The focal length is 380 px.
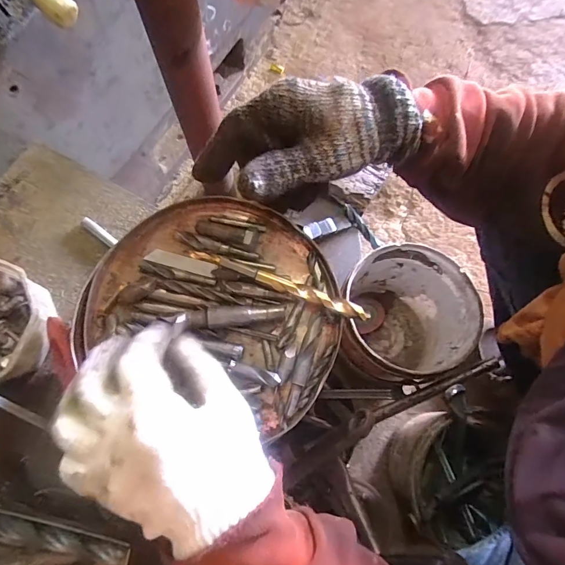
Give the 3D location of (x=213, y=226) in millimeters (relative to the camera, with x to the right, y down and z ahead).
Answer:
(-59, -48, 326)

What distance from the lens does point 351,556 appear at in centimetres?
25.5

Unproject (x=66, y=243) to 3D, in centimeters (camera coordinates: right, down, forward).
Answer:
(-23.8, -4.3, 42.2)

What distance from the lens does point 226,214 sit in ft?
1.074

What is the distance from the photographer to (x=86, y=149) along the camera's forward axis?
539 millimetres

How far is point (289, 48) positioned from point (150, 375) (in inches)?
33.82

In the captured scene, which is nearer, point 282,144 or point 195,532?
point 195,532

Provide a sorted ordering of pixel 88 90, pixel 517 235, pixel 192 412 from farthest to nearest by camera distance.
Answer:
pixel 88 90 → pixel 517 235 → pixel 192 412

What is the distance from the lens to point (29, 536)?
10.32 inches

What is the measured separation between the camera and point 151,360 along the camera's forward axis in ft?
0.792

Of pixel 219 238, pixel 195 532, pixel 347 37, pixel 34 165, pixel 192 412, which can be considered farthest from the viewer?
pixel 347 37

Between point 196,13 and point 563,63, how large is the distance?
2.890 ft

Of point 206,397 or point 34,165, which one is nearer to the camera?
point 206,397

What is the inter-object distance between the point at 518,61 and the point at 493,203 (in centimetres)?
74.1

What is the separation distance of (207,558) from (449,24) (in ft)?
3.517

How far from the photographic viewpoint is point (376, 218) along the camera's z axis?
2.610 ft

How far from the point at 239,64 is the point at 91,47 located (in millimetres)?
386

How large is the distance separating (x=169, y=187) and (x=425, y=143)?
0.593 metres

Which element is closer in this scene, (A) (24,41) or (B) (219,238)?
(B) (219,238)

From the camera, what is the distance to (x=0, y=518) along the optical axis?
267mm

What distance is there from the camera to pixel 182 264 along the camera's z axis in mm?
326

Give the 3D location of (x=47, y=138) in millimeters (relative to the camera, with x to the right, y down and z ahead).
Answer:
(-285, -175, 466)

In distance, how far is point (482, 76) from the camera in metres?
0.866
